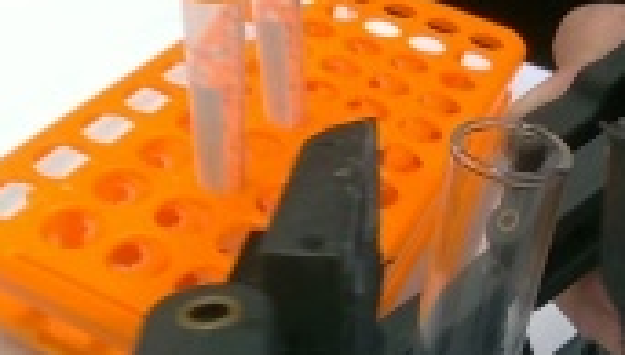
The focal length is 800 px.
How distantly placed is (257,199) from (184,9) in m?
0.070

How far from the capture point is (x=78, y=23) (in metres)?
0.424

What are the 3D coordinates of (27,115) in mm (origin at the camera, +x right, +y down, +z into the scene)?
(-121, -27, 359)

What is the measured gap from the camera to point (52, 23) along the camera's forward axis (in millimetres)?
421

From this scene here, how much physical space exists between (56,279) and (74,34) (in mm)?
221

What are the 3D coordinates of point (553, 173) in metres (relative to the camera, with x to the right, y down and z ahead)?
(0.029, 0.000, 0.091)

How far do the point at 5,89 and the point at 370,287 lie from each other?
325 millimetres

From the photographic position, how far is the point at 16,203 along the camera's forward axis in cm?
30.6

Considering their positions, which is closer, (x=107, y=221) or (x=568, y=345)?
(x=568, y=345)

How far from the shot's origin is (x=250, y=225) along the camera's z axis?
0.816ft

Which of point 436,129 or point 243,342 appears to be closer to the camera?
point 243,342

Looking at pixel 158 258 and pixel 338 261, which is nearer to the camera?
pixel 338 261

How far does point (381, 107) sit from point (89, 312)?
142 mm

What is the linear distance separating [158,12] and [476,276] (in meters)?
0.377

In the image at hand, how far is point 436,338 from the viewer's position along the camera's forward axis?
104mm

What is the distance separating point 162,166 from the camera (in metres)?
0.278

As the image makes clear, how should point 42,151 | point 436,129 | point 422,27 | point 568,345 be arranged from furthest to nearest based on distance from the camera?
point 422,27 → point 436,129 → point 42,151 → point 568,345

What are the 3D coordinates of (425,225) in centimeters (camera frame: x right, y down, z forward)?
(4.1, 1.7, 27.8)

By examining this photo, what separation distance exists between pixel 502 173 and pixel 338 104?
222 mm

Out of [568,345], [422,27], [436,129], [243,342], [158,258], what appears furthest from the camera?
[422,27]

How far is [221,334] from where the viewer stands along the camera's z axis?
7.1 cm

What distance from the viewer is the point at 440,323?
4.03 inches

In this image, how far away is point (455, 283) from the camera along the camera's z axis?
99 mm
